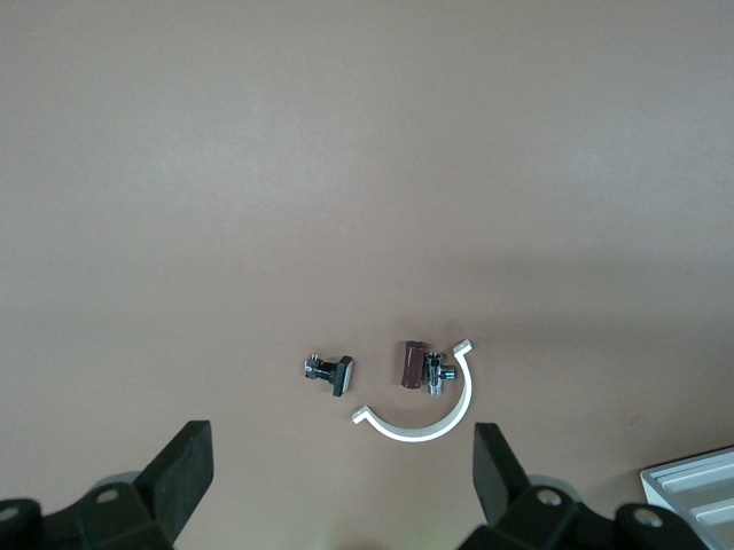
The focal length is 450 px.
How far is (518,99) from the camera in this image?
1.871 feet

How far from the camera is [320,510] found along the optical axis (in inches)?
26.87

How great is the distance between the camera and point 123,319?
64.4 cm

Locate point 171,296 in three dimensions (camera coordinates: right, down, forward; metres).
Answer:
(-0.286, 0.023, 0.635)

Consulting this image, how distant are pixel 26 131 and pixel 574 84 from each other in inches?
28.87

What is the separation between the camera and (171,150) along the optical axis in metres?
0.600

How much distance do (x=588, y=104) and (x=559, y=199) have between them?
0.409 feet

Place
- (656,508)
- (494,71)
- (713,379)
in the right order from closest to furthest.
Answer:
(656,508) < (494,71) < (713,379)

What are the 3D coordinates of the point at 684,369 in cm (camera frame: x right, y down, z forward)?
(44.2, 12.7, 62.1)

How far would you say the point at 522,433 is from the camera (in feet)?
2.124

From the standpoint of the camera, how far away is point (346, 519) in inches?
26.90

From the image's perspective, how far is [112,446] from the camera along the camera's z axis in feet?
2.227

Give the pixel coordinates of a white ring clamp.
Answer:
[429,425]

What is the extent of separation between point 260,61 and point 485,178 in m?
0.332

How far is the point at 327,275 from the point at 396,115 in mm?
233

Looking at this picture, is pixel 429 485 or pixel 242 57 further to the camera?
pixel 429 485

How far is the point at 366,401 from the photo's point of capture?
64.9 cm

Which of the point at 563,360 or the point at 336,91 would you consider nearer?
the point at 336,91
